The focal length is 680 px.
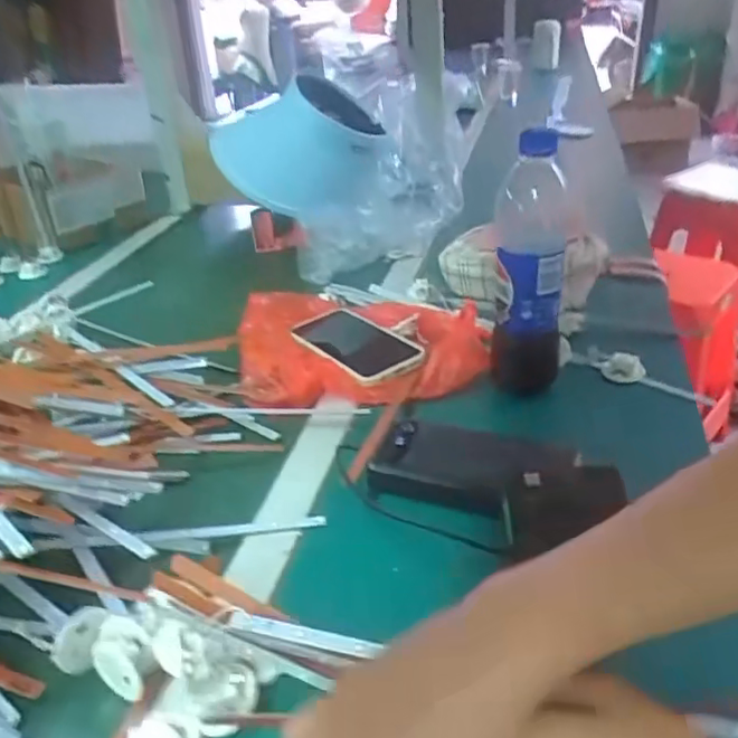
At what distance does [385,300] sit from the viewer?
78.8 cm

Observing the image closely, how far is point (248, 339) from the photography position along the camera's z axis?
2.363ft

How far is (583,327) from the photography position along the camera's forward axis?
72.2cm

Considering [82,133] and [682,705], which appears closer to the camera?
[682,705]

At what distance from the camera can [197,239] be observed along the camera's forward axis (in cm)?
114.2

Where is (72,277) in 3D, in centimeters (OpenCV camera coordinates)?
(-44.0, -13.5, 101.3)

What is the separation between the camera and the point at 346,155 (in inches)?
34.67

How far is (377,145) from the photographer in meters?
0.920

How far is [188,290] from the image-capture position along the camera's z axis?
1.198 meters

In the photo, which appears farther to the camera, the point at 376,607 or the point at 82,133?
the point at 82,133

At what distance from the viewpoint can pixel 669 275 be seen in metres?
1.506

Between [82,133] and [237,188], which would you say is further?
[82,133]

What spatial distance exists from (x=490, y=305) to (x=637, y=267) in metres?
0.201

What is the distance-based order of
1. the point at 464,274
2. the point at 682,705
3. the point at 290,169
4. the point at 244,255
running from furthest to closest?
the point at 244,255 → the point at 290,169 → the point at 464,274 → the point at 682,705

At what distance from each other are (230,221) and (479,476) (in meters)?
0.727

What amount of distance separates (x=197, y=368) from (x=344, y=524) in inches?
9.81

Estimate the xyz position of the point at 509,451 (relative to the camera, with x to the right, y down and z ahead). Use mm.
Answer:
(110, 64, 533)

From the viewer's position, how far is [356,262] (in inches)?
35.56

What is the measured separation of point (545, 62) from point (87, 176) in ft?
5.486

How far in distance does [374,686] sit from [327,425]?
1.111ft

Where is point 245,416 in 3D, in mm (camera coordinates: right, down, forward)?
(-112, 43, 621)

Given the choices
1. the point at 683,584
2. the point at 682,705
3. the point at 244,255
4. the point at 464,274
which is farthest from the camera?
the point at 244,255

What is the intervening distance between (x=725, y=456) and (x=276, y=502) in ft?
1.335
